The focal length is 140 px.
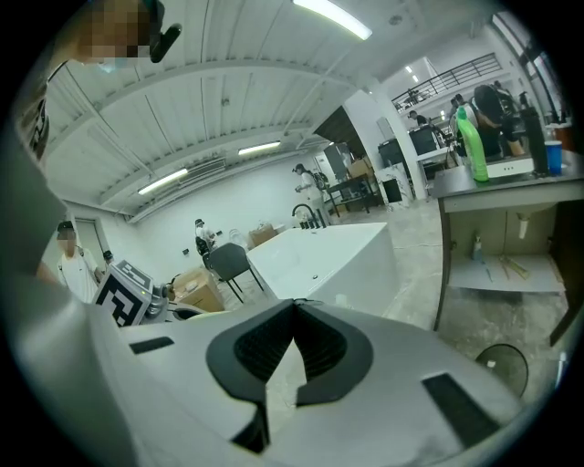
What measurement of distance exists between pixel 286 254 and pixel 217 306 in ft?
3.961

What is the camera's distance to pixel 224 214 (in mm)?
3764

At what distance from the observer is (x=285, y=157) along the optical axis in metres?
4.497

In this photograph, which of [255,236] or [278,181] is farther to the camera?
[278,181]

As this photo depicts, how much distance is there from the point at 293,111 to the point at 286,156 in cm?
184.0

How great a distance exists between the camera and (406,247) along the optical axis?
1.202m

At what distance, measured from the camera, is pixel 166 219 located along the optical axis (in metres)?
3.083

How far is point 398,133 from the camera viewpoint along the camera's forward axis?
1.829 metres

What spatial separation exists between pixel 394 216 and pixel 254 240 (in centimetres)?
325.8

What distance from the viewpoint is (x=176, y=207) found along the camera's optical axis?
10.511ft

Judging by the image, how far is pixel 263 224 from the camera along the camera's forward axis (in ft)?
12.961

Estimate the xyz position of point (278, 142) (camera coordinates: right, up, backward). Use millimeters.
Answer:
(-358, 2297, -3210)

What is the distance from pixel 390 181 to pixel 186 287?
366.0 centimetres

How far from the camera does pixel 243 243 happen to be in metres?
3.872

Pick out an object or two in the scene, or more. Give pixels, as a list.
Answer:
- bathtub (321, 262)

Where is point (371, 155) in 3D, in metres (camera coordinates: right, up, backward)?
(1.835, 1.751, -2.696)

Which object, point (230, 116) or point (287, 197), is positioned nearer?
point (230, 116)
